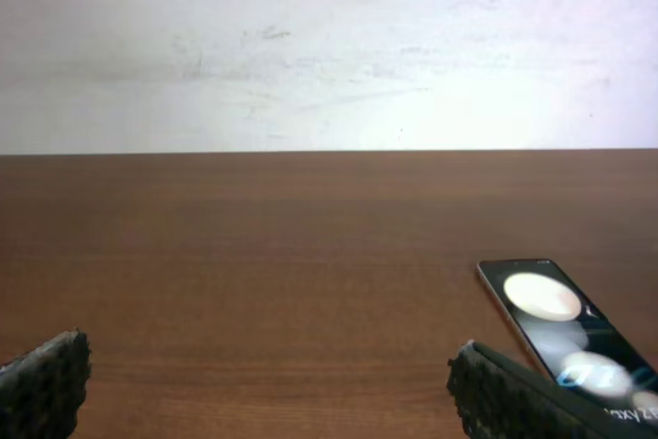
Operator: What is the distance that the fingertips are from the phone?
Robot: 11.7in
